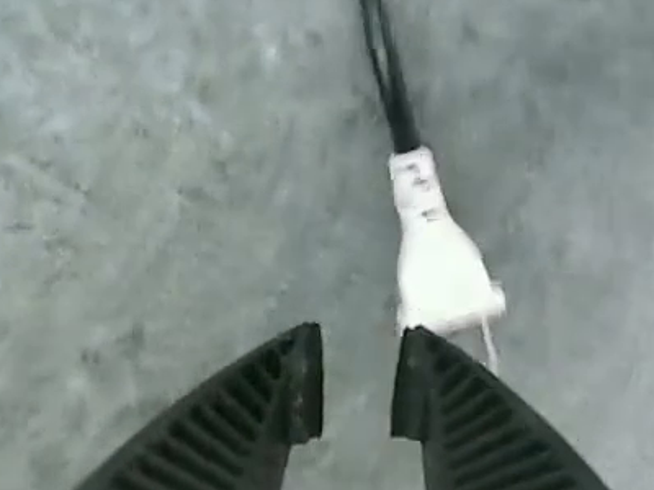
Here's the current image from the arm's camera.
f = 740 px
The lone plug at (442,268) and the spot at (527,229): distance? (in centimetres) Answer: 2.5
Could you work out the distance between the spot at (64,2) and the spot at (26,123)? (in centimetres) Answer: 2.6
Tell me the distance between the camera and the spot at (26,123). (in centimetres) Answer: 16.1
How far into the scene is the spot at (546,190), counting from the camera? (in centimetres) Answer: 17.3
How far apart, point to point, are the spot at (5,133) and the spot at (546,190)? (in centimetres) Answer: 12.1
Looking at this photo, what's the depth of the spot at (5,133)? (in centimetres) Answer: 16.2
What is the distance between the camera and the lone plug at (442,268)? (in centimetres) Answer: 16.8
